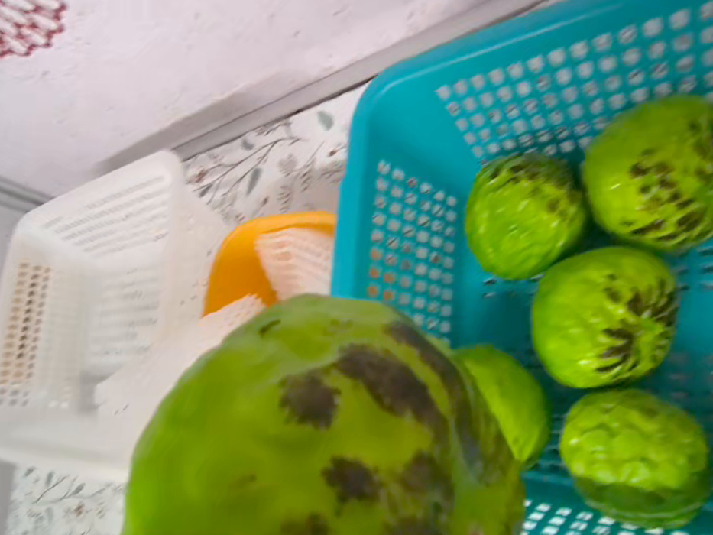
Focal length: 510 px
<question>Give the depth of the spot at pixel [255, 353] relative to the camera.</question>
<answer>Roughly 7.6 centimetres.</answer>
<question>Give the depth of the spot at pixel [175, 452] relative to the camera.</question>
<answer>Roughly 6.8 centimetres.</answer>
<question>Give the depth of the spot at pixel [82, 16] relative to the camera.</question>
<answer>Roughly 48.1 centimetres.</answer>
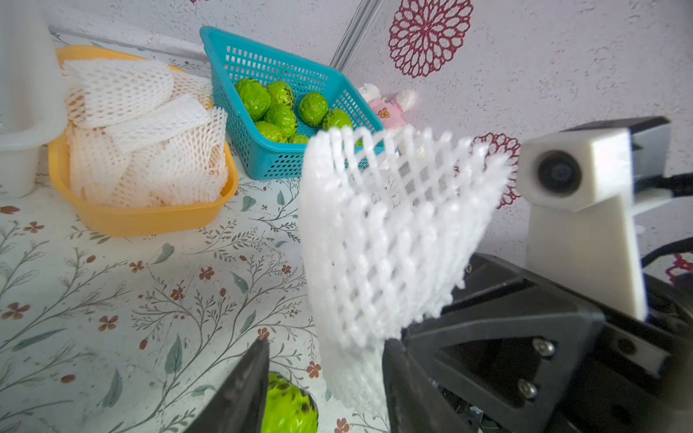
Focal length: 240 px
<question>Give the depth of the spot at pixel [50, 321] relative to the camera.</question>
<answer>Roughly 20.4 centimetres.</answer>
<question>Give the depth of the spot at pixel [282, 105] relative to the camera.</question>
<answer>Roughly 45.2 centimetres.</answer>
<question>Give the depth of the spot at pixel [548, 322] relative to the camera.</question>
<answer>Roughly 8.9 centimetres.</answer>
